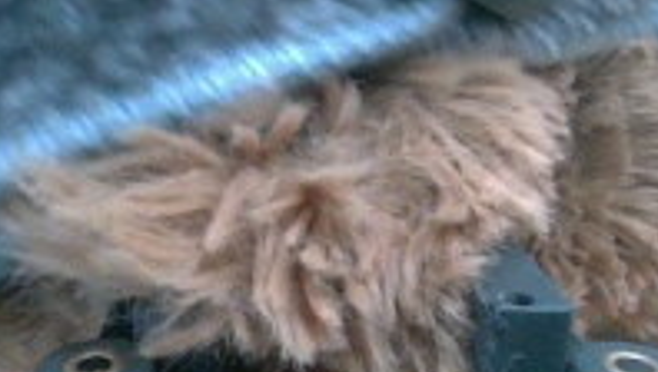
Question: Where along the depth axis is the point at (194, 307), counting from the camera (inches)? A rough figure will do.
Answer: ~3 inches

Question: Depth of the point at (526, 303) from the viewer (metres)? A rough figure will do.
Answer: ~0.08 metres

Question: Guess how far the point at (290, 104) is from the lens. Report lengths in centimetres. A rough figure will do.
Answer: ~8 centimetres

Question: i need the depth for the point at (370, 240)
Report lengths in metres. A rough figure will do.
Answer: ~0.08 metres

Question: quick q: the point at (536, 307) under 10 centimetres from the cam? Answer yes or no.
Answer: Yes

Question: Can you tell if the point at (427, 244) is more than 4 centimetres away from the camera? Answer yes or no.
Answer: Yes

